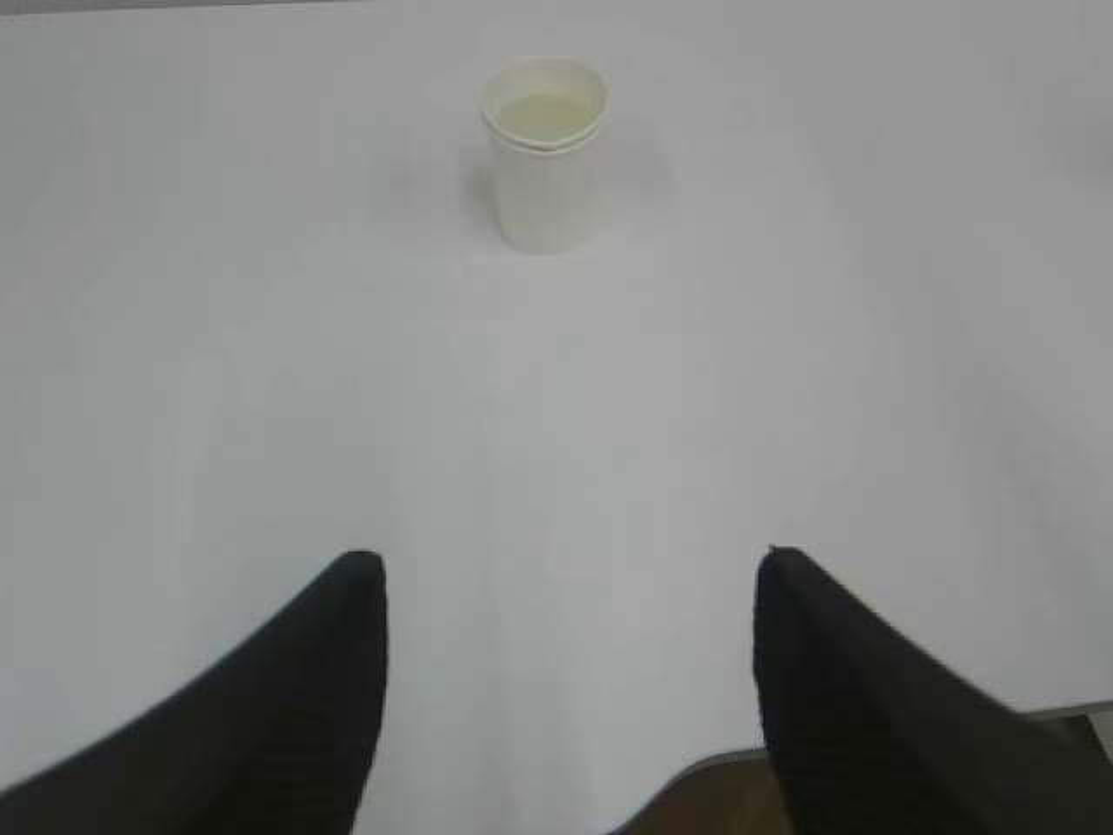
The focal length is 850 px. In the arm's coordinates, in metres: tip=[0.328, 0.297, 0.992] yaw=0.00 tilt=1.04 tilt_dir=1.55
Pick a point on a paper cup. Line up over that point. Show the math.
Paper cup: at (546, 153)
Spot straight below the gripper: below the image
Offset right in the image ≈ -0.004 m
Offset up in the image ≈ 0.306 m
Image right, in the arm's axes = (cos(yaw), sin(yaw)) = (cos(0.00), sin(0.00)) = (1.000, 0.000)
Image up, in the arm's axes = (-sin(yaw), cos(yaw)) = (0.000, 1.000)
Move = offset right × image right + offset up × image up = -0.004 × (1.000, 0.000) + 0.306 × (0.000, 1.000) = (-0.004, 0.306) m
New position = tip + move = (0.328, 0.297) + (-0.004, 0.306) = (0.324, 0.603) m
Distance to move = √((-0.004)² + 0.306²) = 0.306 m
Lined up before the move (within 0.02 m)? 0.306 ≥ 0.02, so no
